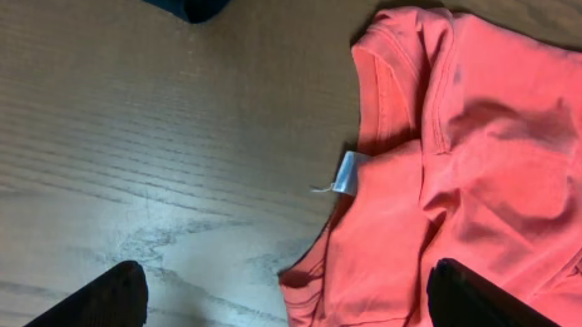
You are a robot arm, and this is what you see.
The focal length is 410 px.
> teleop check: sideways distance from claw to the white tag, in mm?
Around 42 millimetres right.
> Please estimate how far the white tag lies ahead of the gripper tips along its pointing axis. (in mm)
Roughly 183 millimetres ahead of the tips.
